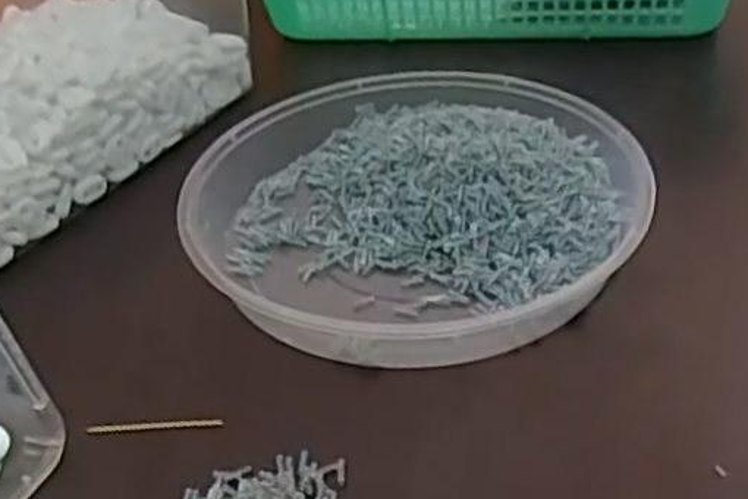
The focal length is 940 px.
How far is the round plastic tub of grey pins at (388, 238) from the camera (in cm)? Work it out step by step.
Endpoints: (176, 221), (651, 221)
Actual size ≈ 24.7 cm
Size in pixels = 651 - 176 = 475 px
Depth = focal length · actual size / size in pixels = 940 · 24.7 / 475 = 48.9 cm
